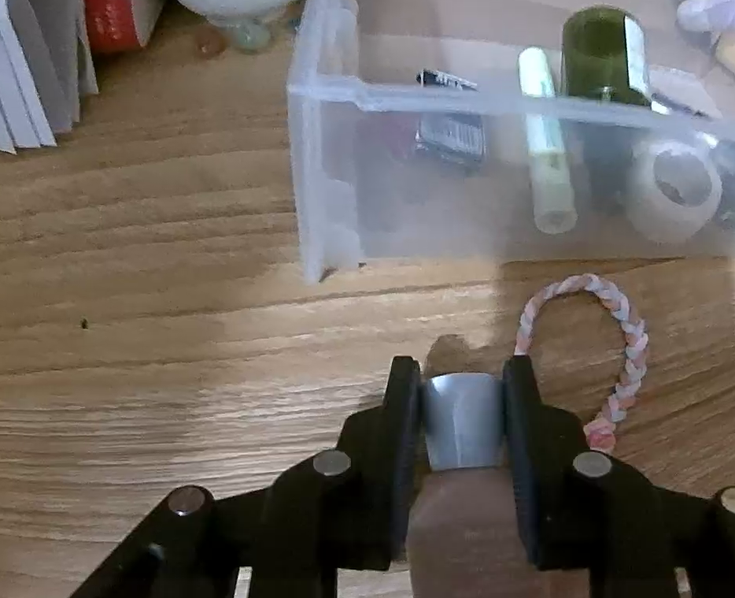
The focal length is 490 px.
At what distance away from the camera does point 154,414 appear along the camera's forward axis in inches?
5.35

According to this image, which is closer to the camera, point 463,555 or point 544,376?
point 463,555

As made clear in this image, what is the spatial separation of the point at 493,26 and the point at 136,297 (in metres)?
0.224

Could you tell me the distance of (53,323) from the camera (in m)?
0.147

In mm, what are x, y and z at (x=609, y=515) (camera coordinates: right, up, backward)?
(35, -34, -62)

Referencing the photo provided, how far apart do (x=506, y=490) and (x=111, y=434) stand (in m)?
0.115

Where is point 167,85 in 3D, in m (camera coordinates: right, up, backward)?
(-0.103, 0.100, -0.208)

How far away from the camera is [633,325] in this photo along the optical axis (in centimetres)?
15.3

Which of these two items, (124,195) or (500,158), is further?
(124,195)

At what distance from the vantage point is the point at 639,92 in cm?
16.0

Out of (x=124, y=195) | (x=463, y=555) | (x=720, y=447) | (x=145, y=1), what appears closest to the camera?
(x=463, y=555)

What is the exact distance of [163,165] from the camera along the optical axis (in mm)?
183

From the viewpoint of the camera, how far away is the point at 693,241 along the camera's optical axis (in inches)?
6.32

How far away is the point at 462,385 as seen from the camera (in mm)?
114

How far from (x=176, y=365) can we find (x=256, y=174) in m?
0.080

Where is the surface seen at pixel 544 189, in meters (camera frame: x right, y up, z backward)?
(0.050, 0.031, -0.128)

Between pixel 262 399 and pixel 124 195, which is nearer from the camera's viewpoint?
pixel 262 399

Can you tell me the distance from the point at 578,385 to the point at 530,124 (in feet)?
0.287

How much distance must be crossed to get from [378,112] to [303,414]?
0.087m

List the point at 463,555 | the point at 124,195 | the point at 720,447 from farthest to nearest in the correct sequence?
1. the point at 124,195
2. the point at 720,447
3. the point at 463,555

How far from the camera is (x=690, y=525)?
0.061 meters

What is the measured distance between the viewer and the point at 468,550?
0.317ft

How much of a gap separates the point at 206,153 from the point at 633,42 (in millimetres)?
188
